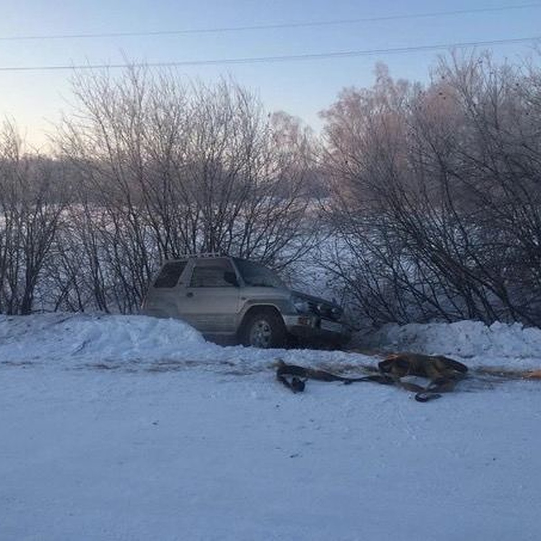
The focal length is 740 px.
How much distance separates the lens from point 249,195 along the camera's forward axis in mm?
18062

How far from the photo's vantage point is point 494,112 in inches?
604

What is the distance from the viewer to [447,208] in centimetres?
1546

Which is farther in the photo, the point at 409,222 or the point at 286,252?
the point at 286,252

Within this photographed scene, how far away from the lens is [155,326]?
37.2ft

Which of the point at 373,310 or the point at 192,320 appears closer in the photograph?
the point at 192,320

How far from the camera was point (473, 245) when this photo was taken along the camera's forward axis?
15.3 m

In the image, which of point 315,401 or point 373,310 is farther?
point 373,310

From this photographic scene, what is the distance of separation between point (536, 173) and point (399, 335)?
4.43 m

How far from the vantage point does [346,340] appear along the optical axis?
41.3 feet

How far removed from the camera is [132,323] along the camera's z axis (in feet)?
37.6

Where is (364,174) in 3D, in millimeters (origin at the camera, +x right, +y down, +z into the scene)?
(2040, -2099, 16141)

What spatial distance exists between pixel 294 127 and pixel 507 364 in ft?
39.2

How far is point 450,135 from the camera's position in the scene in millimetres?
15516

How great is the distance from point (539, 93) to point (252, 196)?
22.6ft

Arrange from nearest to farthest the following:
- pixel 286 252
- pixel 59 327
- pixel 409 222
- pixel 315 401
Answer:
pixel 315 401, pixel 59 327, pixel 409 222, pixel 286 252

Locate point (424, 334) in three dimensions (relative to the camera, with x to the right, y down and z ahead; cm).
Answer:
(263, 109, 1262)

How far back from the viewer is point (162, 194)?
1781cm

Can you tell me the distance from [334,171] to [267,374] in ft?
32.1

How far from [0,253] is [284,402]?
12.5 metres

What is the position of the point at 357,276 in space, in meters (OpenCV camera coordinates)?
(1.97, 0.13, 16.80)

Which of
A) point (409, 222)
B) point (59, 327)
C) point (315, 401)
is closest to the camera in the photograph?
point (315, 401)

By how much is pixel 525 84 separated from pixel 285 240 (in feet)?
21.7
